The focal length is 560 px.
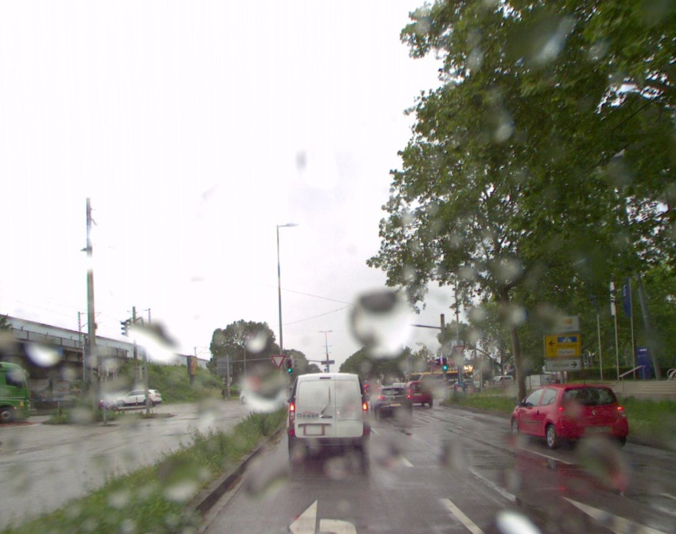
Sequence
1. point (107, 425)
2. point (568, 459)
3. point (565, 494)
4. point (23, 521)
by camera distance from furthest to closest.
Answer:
point (107, 425)
point (568, 459)
point (565, 494)
point (23, 521)

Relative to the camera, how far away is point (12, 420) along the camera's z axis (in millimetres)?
31540

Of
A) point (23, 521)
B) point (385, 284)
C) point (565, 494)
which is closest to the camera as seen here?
point (23, 521)

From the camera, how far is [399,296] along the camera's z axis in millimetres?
29708

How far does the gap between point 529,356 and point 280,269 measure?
14.1m

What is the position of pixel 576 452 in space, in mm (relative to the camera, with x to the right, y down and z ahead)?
(4974, 3824, 11360)

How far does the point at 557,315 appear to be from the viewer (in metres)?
23.3

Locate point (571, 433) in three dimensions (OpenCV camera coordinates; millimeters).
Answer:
(4942, 3513, 11632)

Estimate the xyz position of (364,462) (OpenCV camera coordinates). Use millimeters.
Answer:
(503, 3788, 10514)

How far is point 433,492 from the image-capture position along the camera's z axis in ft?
24.0

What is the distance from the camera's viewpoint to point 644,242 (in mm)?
19787

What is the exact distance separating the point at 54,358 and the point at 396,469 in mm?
55459

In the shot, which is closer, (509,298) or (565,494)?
(565,494)

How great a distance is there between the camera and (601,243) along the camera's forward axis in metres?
18.4

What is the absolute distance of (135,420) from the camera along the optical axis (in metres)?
30.0

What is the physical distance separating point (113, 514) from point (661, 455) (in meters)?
10.4

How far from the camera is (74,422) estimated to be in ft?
97.2

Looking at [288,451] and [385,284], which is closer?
[288,451]

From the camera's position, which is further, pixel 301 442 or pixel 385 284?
pixel 385 284

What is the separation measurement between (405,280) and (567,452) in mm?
19318

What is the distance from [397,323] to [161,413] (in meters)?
16.6

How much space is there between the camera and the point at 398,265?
29072mm

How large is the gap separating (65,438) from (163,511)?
681 inches
